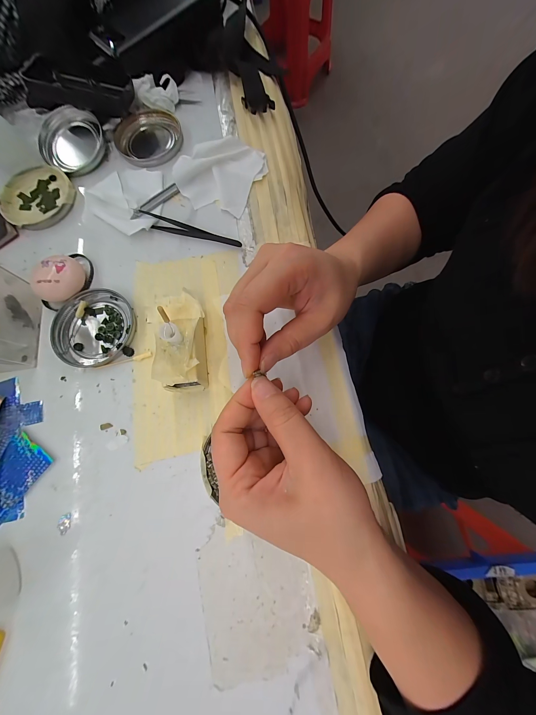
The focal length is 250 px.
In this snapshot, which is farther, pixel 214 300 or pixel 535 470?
pixel 214 300

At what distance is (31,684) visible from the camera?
0.604 feet

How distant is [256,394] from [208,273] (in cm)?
16.5

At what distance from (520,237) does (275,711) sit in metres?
0.354

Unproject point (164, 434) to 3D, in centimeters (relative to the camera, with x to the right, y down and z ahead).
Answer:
(-9.3, 6.9, 22.1)

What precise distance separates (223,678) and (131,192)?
451mm

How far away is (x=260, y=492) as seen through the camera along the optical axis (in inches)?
5.16

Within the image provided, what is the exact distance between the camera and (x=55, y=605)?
196mm

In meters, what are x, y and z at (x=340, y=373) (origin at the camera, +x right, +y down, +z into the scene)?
(0.068, 0.015, 0.230)

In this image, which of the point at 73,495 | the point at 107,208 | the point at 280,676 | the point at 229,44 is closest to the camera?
the point at 280,676

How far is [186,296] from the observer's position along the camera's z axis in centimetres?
21.4

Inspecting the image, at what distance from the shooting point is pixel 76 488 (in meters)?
0.214

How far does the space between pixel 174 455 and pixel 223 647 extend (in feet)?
0.468

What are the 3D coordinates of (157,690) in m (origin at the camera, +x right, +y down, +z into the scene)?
(-0.081, 0.242, 0.180)

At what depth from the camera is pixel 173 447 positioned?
0.217 m

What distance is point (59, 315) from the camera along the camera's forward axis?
0.247 metres

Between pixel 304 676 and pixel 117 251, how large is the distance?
0.403m

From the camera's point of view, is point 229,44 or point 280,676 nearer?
point 280,676

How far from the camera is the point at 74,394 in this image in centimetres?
23.3

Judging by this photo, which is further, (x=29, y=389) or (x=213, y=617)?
(x=29, y=389)

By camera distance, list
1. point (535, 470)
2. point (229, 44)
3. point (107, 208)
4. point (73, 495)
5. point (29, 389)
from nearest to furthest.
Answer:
1. point (535, 470)
2. point (73, 495)
3. point (29, 389)
4. point (107, 208)
5. point (229, 44)

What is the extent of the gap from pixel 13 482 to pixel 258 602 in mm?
231

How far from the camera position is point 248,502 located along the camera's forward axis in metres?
0.129
